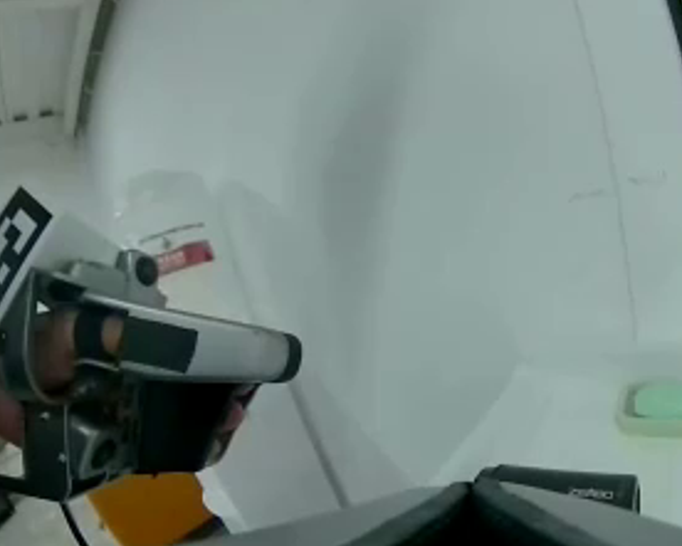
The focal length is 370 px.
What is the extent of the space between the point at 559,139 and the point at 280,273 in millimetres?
709

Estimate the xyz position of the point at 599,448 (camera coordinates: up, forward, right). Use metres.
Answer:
(-0.180, 0.285, 0.244)

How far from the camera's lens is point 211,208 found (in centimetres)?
106.2

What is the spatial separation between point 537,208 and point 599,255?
100 mm

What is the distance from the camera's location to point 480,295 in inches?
20.41

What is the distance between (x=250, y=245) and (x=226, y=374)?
87.1 cm

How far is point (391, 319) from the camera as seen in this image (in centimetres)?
68.0

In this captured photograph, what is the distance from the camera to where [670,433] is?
0.240 metres

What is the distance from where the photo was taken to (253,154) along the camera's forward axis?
2.974 feet

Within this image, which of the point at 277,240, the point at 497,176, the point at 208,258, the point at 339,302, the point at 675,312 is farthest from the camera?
the point at 208,258

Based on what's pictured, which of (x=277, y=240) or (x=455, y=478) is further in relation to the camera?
(x=277, y=240)

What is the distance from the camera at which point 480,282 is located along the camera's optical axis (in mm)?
513

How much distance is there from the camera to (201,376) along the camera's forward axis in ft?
0.580

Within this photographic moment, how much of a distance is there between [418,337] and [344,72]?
47.6 cm

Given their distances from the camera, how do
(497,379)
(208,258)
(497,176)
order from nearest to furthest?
(497,176) → (497,379) → (208,258)

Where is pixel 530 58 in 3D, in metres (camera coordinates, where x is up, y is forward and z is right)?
(0.268, 0.377, 0.208)

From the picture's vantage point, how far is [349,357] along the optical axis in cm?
81.5

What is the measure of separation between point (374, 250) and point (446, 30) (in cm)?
37.2

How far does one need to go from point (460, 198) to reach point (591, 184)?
189 millimetres

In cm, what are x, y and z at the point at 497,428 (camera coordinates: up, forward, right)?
(-17.4, 36.2, 16.3)

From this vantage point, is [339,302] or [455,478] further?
[339,302]

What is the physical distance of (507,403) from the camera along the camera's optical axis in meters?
0.396

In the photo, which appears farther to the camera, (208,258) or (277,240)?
(208,258)
